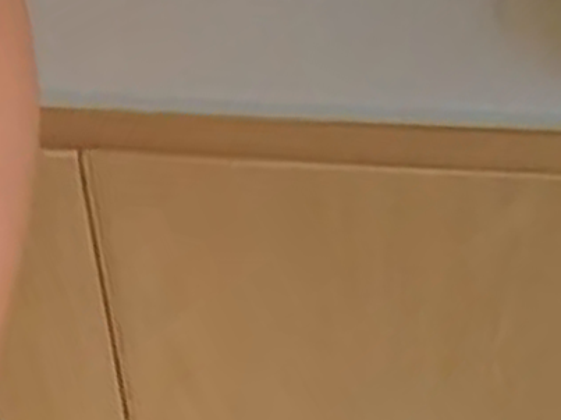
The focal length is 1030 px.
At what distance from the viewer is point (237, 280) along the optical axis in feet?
2.284

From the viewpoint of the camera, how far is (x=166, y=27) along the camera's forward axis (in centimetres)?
75.0

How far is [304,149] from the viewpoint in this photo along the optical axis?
0.589 m

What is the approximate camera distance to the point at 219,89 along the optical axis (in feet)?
2.406

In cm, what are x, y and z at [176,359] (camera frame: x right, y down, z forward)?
(-7.1, 10.2, 73.2)

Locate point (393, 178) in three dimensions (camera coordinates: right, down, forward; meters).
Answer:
(0.066, -0.018, 0.602)

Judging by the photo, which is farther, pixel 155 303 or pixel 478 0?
pixel 155 303

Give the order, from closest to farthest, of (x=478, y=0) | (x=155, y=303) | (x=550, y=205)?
(x=550, y=205) → (x=478, y=0) → (x=155, y=303)

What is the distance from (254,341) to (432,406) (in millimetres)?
130

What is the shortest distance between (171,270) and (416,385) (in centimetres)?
18.2

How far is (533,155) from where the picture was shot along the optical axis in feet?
1.837

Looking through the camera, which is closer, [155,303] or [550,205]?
[550,205]

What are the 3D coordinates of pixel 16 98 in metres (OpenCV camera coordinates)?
(-0.082, -0.035, 0.330)

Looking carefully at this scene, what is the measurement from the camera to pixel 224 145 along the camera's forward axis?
0.585m

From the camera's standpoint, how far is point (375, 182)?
61.0cm

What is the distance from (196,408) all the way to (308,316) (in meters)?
0.113

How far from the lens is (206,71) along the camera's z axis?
0.740m

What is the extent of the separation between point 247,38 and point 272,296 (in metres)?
0.180

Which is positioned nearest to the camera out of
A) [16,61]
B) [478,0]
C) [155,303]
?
[16,61]

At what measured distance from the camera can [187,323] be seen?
71.9cm

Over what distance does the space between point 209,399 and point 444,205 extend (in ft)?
0.810

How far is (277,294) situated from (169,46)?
199 millimetres

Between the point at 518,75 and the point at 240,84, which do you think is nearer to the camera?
the point at 518,75
